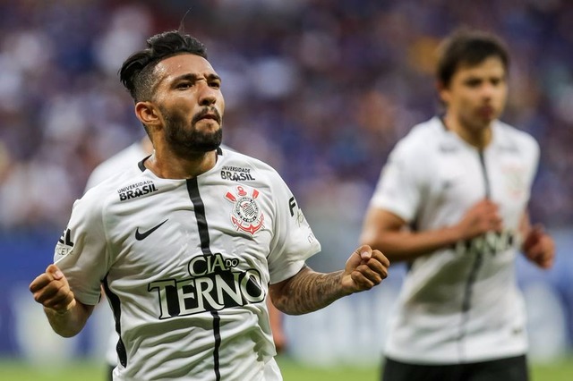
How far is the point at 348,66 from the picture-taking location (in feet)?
122

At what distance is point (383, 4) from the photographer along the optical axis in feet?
127

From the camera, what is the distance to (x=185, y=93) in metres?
8.10

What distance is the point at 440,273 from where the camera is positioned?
1144 centimetres

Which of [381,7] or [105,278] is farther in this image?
[381,7]

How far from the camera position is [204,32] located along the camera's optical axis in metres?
37.0

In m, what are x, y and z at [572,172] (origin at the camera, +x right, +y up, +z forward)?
(4.47, 0.29, 33.28)

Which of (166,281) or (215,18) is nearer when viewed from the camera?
(166,281)

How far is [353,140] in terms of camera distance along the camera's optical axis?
33.7m

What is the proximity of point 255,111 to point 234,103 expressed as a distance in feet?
1.23

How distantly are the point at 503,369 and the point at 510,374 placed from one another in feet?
0.14

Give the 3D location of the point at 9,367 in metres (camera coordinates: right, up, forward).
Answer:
(-3.08, -1.97, 23.70)

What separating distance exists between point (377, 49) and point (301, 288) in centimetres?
2916

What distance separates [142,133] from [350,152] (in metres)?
6.07

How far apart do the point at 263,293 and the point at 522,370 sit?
10.7 feet

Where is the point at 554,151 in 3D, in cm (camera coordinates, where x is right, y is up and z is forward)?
(432, 63, 3428)

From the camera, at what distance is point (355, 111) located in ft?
116

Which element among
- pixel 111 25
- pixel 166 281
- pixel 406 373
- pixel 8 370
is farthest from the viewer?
pixel 111 25

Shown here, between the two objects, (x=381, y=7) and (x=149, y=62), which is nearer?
(x=149, y=62)

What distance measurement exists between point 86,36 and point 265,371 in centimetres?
2709

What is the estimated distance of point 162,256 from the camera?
8000 mm

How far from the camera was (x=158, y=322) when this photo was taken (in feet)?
26.0

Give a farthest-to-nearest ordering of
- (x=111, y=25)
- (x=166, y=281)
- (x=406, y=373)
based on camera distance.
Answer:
(x=111, y=25), (x=406, y=373), (x=166, y=281)
